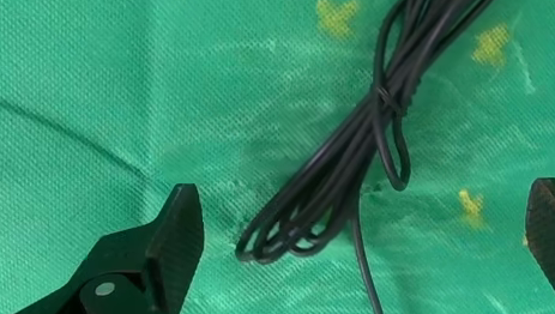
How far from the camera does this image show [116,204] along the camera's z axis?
16.7 cm

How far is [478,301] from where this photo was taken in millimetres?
191

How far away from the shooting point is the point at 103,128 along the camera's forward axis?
0.530 feet

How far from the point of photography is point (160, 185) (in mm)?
167

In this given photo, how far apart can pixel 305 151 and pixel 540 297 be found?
4.41 inches

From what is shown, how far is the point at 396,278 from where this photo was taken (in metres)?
0.18

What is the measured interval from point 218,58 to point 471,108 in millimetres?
86

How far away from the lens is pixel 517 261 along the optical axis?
189 millimetres

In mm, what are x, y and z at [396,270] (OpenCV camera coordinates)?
(43, 41, 184)

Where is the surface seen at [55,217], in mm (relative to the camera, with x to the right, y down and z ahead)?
(-67, 19, 165)

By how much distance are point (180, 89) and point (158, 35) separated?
17 millimetres

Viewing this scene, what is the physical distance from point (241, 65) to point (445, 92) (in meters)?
0.07

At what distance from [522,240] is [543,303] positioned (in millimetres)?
30

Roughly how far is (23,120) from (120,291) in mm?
81

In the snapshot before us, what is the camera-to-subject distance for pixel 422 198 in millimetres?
179

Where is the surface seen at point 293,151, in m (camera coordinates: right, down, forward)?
(0.005, -0.002, 0.170)

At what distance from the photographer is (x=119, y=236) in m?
0.12

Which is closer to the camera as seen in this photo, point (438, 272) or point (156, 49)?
point (156, 49)

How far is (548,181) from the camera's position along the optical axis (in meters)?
0.14
